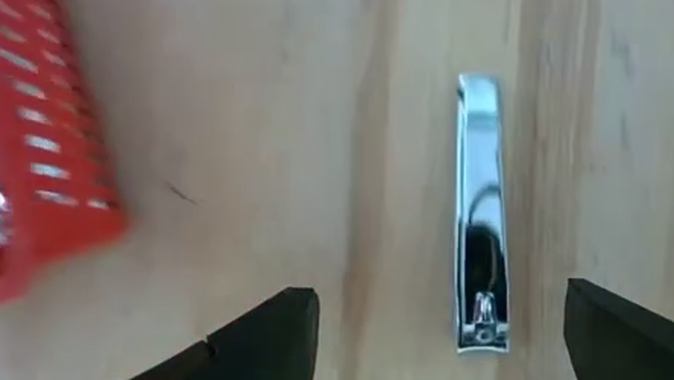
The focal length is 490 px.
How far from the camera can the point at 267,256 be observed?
6.23 inches

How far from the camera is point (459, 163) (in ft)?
0.463

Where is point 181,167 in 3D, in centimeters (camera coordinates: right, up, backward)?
(-4.9, 0.7, -16.3)

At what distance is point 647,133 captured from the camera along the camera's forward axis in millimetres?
136

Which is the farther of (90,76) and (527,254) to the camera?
(90,76)

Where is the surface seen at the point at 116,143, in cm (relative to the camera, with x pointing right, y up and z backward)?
(-7.0, 1.5, -16.7)

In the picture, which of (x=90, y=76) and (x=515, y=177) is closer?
(x=515, y=177)

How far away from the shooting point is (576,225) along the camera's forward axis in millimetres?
139

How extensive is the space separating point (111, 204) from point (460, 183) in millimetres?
104

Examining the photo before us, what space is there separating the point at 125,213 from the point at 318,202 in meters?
0.062

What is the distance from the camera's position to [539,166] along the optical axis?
0.142 m

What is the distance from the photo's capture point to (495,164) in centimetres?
13.9

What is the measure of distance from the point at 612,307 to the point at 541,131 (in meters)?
0.072

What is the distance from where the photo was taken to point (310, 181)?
155 millimetres

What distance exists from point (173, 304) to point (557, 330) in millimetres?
120

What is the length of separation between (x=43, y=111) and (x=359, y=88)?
83 mm

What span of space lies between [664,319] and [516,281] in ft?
0.219

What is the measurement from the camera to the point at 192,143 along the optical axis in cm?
16.2

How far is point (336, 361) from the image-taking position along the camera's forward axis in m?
0.153

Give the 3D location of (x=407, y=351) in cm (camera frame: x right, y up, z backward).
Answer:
(2.2, -5.0, -14.9)
